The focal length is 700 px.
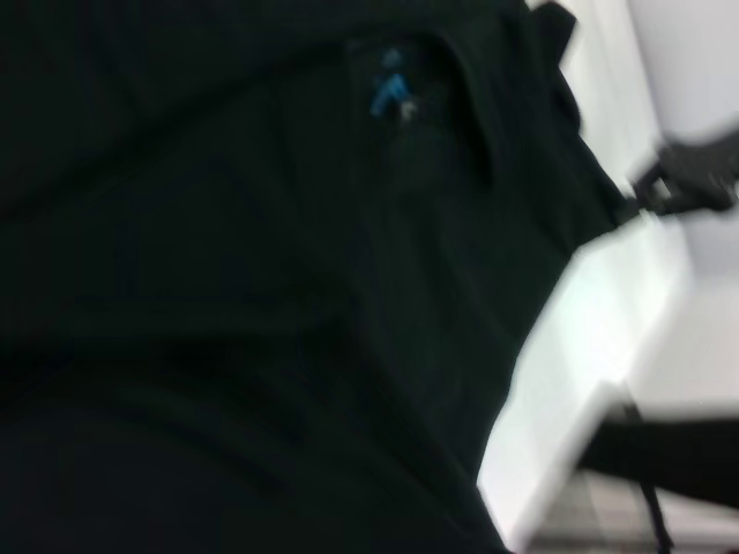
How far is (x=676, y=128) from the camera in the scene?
0.79 metres

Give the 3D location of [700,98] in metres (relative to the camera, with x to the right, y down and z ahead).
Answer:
(0.365, -0.197, 0.766)

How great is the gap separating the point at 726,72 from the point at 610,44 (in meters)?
0.17

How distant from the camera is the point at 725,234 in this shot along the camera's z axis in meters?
0.80

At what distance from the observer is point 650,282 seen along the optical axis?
647mm

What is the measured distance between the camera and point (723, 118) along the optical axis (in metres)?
0.76

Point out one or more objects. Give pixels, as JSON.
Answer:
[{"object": "label", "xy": [390, 90]}]

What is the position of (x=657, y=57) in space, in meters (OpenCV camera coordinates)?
(0.322, -0.244, 0.774)

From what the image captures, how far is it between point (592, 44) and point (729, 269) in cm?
34.6

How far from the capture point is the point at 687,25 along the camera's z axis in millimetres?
748

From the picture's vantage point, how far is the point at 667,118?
787 millimetres

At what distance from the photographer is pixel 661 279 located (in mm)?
679

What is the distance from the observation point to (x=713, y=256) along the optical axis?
810 mm
